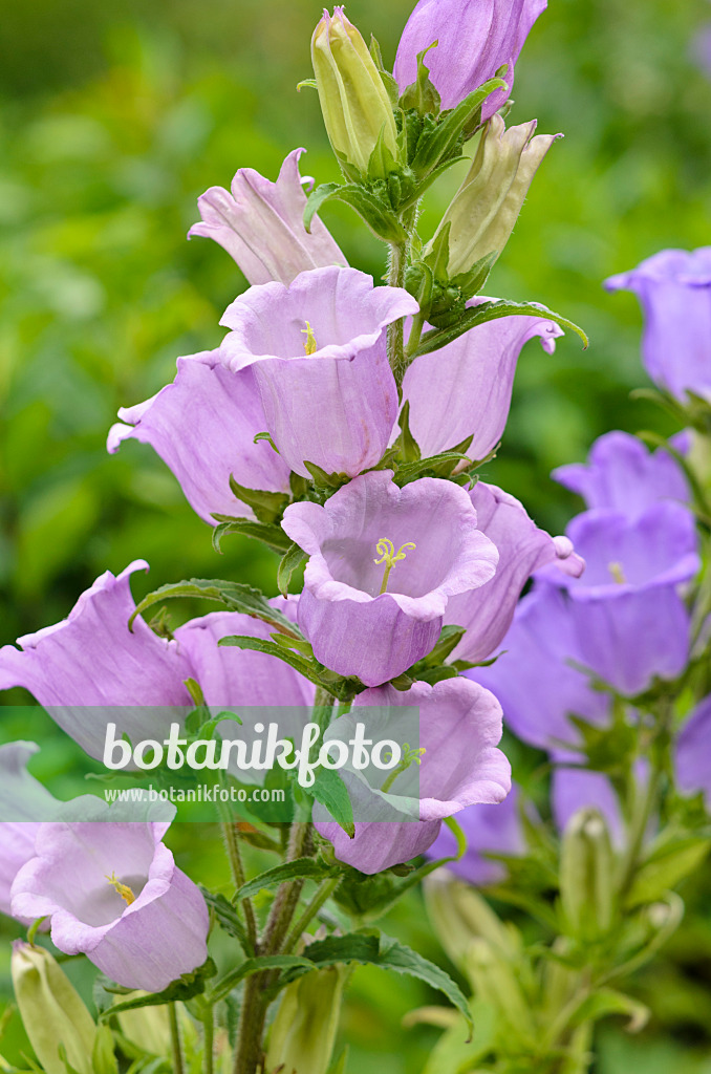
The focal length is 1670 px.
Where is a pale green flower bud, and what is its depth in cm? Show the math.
Position in the image: (490, 194)
Edge pixels: (447, 274), (533, 120)
Size in pixels = √((533 - 447)² + (274 - 120)²) = 176 px
Physical size ≈ 4.1 cm
Distance = focal length · physical size / size in pixels = 1670 · 4.1 / 176 = 38.9 cm
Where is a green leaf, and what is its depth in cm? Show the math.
Position in the image: (386, 960)
Edge pixels: (308, 945), (465, 996)
Size in pixels = √((465 - 308)² + (996 - 945)²) = 165 px
Physical size ≈ 3.9 cm
Distance = focal length · physical size / size in pixels = 1670 · 3.9 / 165 = 39.5 cm
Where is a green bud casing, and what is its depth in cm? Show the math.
Position in the image: (352, 98)
Edge pixels: (326, 12), (375, 177)
Size in pixels = √((375 - 326)² + (177 - 12)²) = 172 px
Physical size ≈ 3.9 cm
Distance = focal length · physical size / size in pixels = 1670 · 3.9 / 172 = 37.9 cm
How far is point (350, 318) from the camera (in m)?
0.375
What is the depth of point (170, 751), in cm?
39.3
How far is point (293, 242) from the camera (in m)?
0.391
